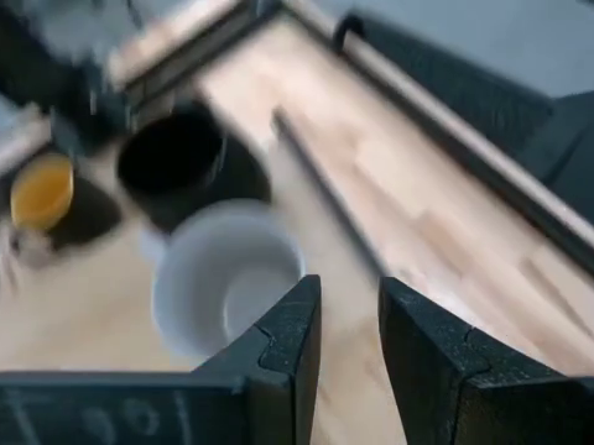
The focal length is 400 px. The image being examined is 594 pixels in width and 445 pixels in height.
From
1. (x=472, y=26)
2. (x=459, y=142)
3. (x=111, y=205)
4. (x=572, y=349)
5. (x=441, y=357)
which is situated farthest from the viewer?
(x=472, y=26)

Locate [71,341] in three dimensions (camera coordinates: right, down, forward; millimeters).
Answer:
(-296, 157, 534)

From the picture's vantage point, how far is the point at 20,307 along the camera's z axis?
1.882 feet

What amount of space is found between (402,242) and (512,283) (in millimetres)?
128

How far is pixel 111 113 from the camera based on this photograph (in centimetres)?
64.4

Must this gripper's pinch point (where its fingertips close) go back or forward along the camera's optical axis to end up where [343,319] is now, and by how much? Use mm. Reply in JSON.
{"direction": "forward", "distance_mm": 213}

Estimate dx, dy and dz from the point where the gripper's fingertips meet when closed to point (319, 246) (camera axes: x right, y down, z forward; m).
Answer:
(0.005, 0.002, 0.236)

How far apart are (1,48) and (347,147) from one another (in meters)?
0.452

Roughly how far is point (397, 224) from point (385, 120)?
0.520ft

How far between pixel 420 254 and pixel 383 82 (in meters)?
0.260

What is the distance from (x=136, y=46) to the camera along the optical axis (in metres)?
0.746

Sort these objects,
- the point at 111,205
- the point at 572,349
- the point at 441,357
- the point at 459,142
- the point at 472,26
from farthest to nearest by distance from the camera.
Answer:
the point at 472,26 → the point at 111,205 → the point at 459,142 → the point at 572,349 → the point at 441,357

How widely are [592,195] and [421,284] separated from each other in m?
1.102

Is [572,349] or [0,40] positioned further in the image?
[0,40]

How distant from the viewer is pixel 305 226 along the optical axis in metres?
0.355

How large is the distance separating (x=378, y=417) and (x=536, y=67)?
1629 millimetres

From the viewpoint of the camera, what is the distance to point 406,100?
548 mm

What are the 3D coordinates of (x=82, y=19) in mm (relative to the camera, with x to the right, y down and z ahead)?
(-1217, -1156, 2310)

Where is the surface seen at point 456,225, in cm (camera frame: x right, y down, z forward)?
(19.1, 0.4, 47.1)

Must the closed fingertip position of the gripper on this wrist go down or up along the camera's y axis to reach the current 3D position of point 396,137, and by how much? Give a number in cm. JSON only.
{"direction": "up", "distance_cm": 13.4}

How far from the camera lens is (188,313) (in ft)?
0.911

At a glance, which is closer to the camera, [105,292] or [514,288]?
[514,288]

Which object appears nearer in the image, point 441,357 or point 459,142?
point 441,357

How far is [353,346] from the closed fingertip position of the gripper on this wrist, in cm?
36.1

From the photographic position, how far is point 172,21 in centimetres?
74.7

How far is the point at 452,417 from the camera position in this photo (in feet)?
0.201

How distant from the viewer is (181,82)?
2.234ft
